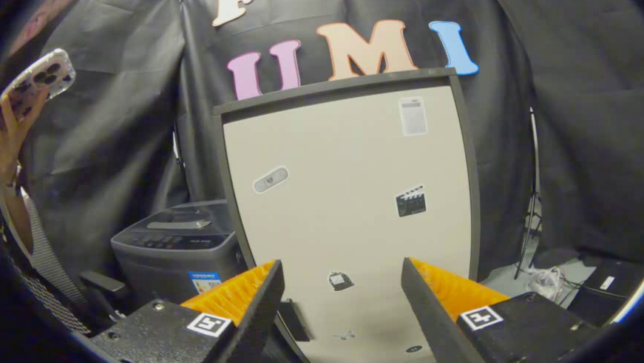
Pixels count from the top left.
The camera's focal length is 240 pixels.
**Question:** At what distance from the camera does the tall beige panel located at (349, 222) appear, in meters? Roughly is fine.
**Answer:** Roughly 0.29 m

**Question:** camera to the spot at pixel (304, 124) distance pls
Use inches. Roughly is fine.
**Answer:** Roughly 11 in

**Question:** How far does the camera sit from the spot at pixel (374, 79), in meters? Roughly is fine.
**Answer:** Roughly 0.26 m

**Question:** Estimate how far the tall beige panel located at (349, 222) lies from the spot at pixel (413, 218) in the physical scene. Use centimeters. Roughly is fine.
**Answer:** Roughly 8 cm

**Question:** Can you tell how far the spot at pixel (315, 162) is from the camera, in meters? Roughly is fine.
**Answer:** Roughly 0.29 m

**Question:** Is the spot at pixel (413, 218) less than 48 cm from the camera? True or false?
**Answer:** True

